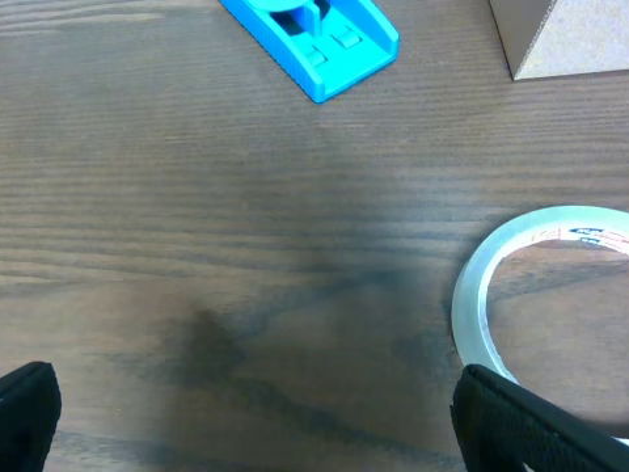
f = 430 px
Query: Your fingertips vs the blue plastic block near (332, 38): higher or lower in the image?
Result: The fingertips are lower in the image.
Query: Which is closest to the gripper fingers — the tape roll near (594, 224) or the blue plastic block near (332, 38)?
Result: The tape roll is the closer one.
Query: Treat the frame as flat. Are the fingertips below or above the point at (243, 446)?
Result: In the frame, the fingertips are above the point at (243, 446).
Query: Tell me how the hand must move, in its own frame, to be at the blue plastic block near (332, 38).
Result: Move the gripper 4.3 cm right, 6.7 cm up and 18.0 cm forward.
